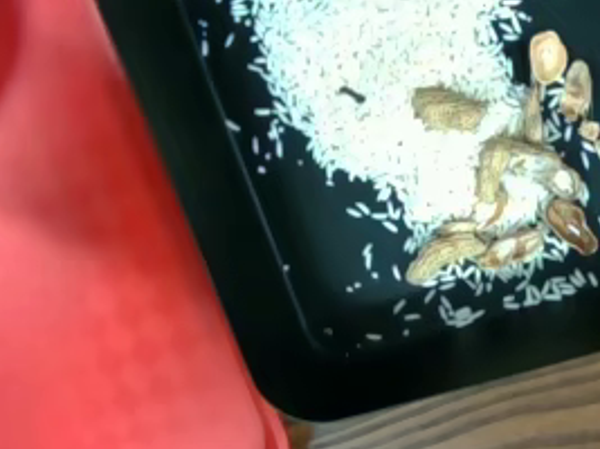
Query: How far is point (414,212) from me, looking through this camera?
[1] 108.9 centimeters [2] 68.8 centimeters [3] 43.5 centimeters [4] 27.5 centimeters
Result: 4
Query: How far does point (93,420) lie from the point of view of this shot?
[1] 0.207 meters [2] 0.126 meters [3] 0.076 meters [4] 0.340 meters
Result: 4
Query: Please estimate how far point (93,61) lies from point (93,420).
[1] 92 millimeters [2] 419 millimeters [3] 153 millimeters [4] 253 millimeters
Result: 3
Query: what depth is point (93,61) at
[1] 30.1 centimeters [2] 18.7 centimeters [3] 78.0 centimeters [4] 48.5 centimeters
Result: 1
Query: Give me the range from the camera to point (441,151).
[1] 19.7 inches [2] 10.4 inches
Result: 2
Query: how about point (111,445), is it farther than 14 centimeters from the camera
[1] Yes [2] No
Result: 1
